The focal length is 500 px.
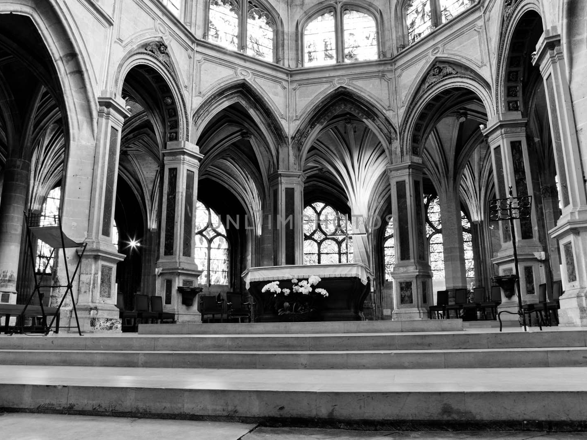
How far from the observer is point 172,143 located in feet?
47.6

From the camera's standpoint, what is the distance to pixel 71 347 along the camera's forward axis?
5.74 metres

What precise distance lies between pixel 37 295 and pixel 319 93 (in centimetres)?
1228

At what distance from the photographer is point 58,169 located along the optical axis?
2065cm

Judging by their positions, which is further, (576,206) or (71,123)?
(71,123)

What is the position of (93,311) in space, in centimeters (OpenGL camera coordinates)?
(-386, -177, -975)

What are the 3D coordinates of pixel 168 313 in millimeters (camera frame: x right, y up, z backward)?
(-3246, -2440, -13084)

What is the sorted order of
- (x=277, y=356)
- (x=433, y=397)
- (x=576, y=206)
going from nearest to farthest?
(x=433, y=397) → (x=277, y=356) → (x=576, y=206)

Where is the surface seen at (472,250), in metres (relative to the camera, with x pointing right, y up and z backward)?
(8.45, -1.43, -23.43)

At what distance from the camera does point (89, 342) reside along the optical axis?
567 centimetres

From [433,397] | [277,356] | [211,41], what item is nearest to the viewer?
[433,397]

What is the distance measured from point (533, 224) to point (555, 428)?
10605 mm

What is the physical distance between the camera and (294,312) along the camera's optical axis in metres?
10.8

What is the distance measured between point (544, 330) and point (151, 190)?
67.5 feet

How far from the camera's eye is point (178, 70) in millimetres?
14476

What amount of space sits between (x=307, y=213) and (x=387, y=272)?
18.5ft

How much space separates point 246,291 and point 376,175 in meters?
8.35

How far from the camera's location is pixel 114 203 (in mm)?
10859

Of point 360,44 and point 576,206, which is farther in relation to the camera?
point 360,44

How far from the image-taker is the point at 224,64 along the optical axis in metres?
16.0

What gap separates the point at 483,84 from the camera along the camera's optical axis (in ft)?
45.5

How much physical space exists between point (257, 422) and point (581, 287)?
6.89 metres
